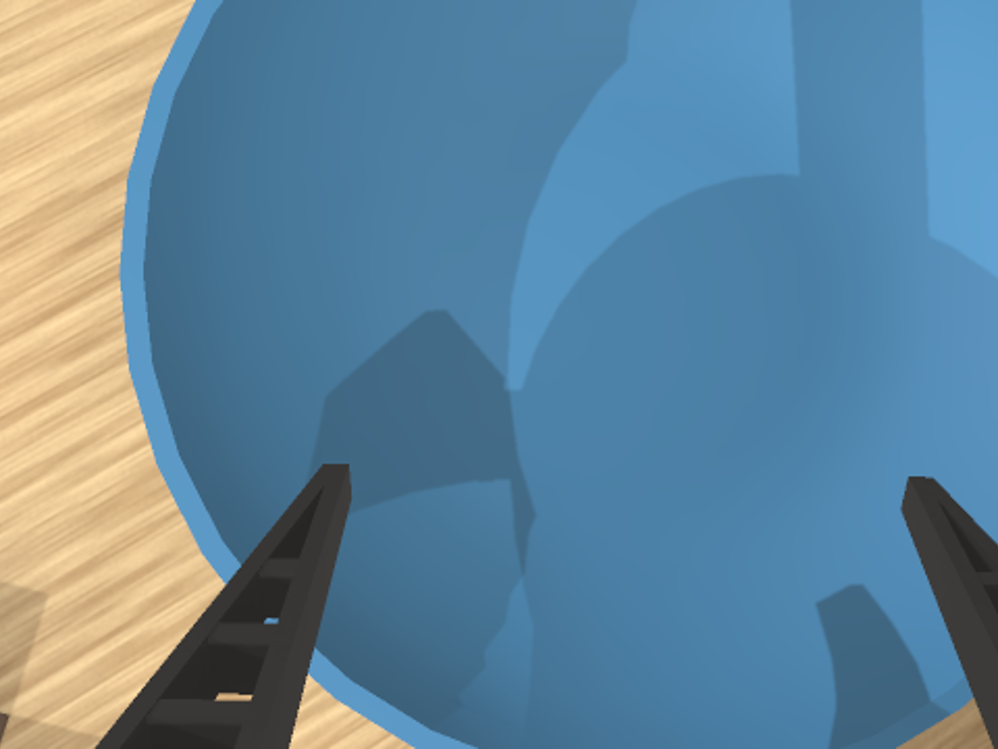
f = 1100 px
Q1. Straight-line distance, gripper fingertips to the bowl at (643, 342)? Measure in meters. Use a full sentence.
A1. The gap between the jaw tips and the bowl at (643, 342) is about 0.056 metres.

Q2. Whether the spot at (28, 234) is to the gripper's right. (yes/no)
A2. No

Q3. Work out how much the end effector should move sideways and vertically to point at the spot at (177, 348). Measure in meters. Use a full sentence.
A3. The planar move that aligns the end effector with the spot at (177, 348) is 0.060 metres to the left and 0.003 metres up.

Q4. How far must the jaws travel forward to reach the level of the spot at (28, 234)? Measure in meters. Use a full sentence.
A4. The axial distance from the jaws to the spot at (28, 234) is 0.060 metres.

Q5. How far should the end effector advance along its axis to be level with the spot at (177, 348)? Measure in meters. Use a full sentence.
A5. Depth-wise, along the approach, the spot at (177, 348) lies in front of the fingers by 0.028 metres.

